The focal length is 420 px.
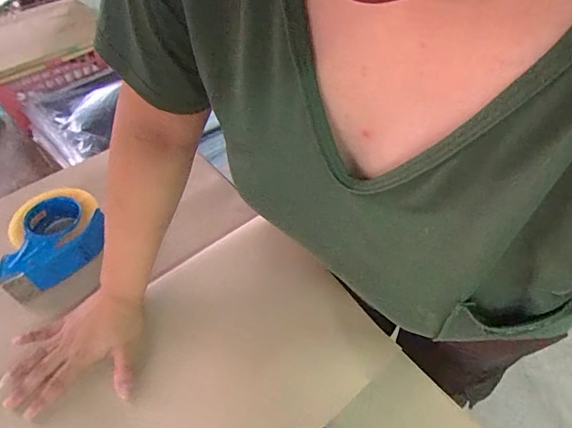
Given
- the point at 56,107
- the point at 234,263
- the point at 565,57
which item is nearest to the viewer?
the point at 565,57

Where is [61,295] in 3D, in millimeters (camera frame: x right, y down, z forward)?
(-335, 122, 626)

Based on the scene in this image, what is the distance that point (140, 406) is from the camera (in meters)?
0.479

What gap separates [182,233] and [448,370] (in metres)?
0.456

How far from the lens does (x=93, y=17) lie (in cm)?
144.9

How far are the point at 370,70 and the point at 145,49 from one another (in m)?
0.196

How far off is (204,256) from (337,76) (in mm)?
407

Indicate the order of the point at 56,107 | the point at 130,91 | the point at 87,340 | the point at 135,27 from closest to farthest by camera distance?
the point at 135,27 → the point at 130,91 → the point at 87,340 → the point at 56,107

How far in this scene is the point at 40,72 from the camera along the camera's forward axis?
127.2 cm

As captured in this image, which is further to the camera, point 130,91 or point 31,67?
point 31,67

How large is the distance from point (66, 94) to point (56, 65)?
0.124 meters

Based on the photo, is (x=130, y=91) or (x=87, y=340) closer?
(x=130, y=91)

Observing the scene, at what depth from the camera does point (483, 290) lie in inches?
8.91

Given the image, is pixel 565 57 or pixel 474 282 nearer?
pixel 565 57

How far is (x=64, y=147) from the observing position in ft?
3.563

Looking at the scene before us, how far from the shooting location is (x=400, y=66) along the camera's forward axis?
213mm

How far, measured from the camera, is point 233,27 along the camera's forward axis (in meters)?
0.249

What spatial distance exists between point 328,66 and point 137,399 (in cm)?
42.8

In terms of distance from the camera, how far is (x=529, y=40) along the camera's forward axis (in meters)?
0.161

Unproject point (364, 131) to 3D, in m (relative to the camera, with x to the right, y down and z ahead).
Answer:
(0.047, -0.050, 0.250)

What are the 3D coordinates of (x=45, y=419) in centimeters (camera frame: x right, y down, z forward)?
(-26.8, 23.0, 47.0)

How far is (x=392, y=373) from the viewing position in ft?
1.725

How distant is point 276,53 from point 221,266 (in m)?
0.385
